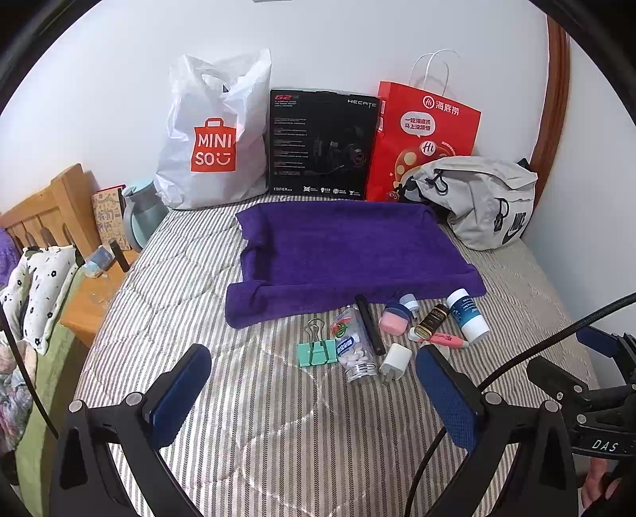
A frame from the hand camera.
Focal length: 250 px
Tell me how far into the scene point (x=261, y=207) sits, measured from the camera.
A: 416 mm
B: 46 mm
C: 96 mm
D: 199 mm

A

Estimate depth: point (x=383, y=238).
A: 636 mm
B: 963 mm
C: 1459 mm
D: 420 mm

D

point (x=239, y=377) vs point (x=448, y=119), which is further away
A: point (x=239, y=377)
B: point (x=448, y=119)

B

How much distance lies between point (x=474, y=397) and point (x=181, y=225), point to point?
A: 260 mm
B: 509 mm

B

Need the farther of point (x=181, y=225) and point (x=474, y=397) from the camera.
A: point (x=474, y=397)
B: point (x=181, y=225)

B

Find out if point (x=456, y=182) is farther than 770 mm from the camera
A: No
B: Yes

A

